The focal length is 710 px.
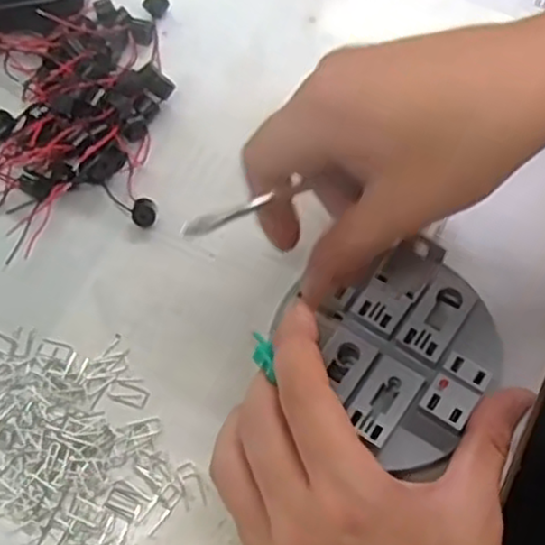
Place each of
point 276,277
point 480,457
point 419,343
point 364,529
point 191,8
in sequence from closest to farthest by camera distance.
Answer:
point 364,529, point 480,457, point 419,343, point 276,277, point 191,8

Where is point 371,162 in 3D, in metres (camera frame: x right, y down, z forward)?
(0.038, -0.041, 0.270)

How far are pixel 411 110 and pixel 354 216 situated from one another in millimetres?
47

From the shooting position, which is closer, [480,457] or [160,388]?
[480,457]

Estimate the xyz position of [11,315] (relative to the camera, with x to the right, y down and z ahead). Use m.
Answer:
(-0.123, 0.021, 0.350)

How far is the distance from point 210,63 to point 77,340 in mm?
167

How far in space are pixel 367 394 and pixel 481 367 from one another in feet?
0.17

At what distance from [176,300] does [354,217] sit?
109mm

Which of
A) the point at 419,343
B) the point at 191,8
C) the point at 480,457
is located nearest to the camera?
the point at 480,457

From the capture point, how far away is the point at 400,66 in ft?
0.85

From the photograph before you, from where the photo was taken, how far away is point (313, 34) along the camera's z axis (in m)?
0.40

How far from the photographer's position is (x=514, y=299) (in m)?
0.34

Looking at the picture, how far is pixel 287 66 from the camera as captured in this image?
0.39 m

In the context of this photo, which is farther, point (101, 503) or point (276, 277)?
point (276, 277)

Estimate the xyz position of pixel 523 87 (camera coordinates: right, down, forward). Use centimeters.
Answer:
(8.9, -6.5, 25.1)

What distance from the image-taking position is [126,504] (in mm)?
310

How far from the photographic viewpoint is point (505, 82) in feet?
0.82

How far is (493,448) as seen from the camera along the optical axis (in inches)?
11.02

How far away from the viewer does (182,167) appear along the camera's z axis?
0.37 m

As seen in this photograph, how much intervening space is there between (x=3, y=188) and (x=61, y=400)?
114 mm

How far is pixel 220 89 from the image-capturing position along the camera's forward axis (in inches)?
15.36

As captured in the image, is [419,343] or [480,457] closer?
[480,457]

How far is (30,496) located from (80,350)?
0.224ft
